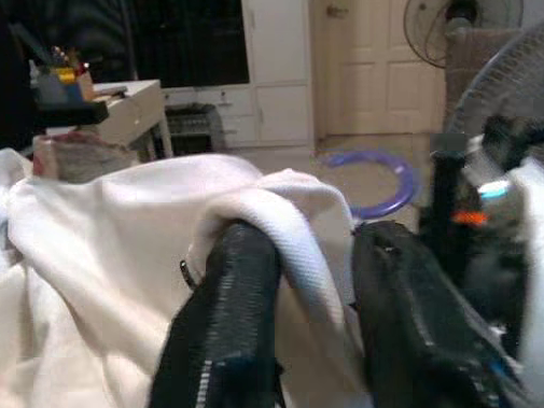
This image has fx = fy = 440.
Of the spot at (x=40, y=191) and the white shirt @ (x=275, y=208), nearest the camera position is the white shirt @ (x=275, y=208).
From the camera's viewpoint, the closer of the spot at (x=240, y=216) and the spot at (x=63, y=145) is the spot at (x=240, y=216).
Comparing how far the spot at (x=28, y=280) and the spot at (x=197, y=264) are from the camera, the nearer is the spot at (x=197, y=264).
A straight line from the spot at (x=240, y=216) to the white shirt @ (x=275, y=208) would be 0.8 centimeters long.
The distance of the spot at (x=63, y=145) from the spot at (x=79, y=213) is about 7.2 centimeters.
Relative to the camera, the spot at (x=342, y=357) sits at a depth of 8.6 centimeters.
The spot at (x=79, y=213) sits 27.0 centimeters from the camera.
